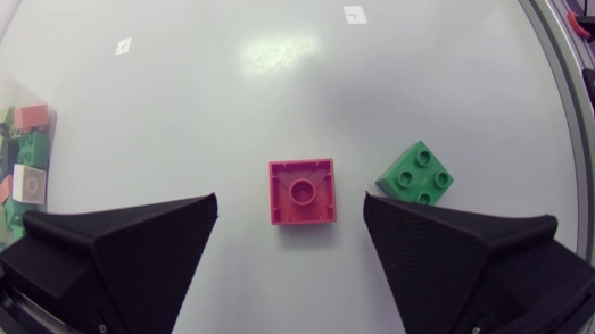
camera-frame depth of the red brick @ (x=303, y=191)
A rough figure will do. 0.13 metres
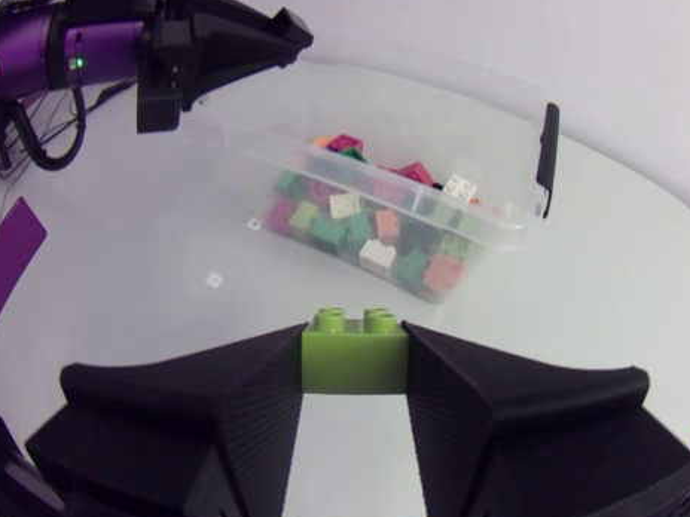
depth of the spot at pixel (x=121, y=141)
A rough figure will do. 0.52 metres
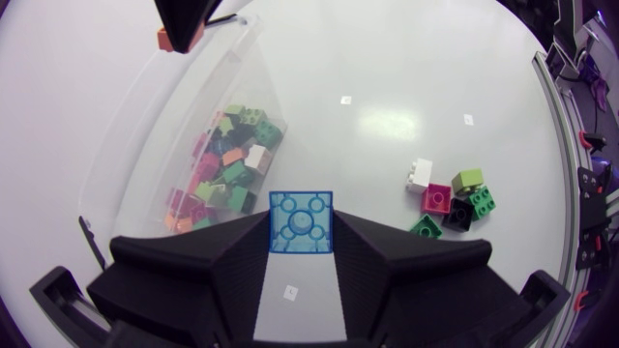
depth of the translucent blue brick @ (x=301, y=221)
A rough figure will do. 0.11 metres
